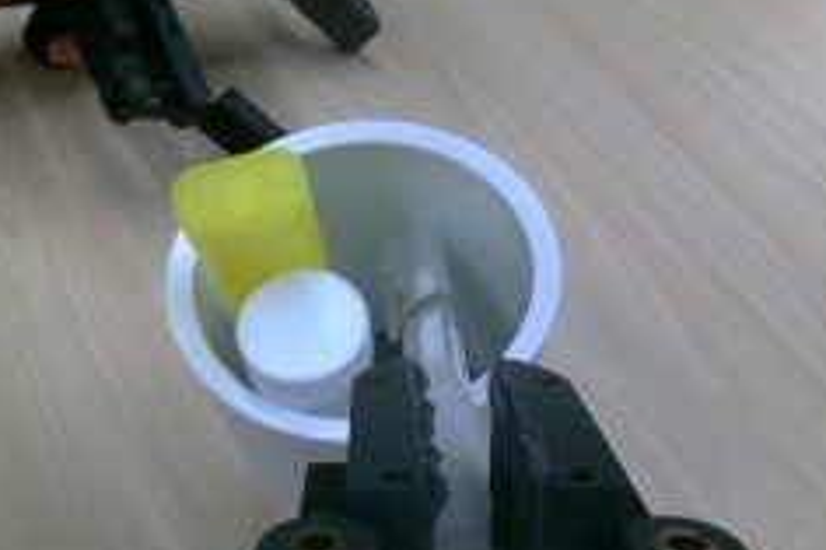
A grasp on the yellow highlighter requires a jaw opening of about 2.3 cm.
The camera depth at the white cup is 19.1 cm.
